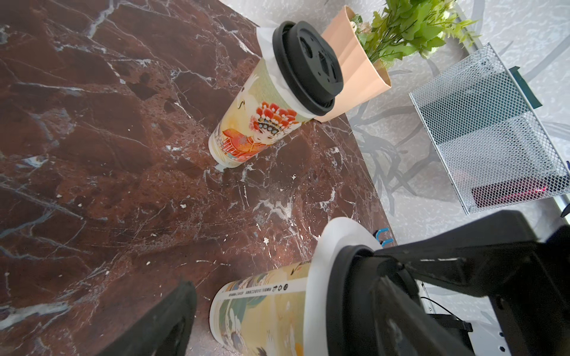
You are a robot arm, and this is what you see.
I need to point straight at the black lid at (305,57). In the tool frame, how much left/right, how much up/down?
1.9 centimeters right and 9.6 centimeters up
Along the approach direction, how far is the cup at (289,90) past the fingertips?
Approx. 13.2 centimeters
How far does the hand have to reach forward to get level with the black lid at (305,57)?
Approx. 13.2 centimeters
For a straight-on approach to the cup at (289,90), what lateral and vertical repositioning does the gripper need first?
0.6 centimeters right and 7.2 centimeters up
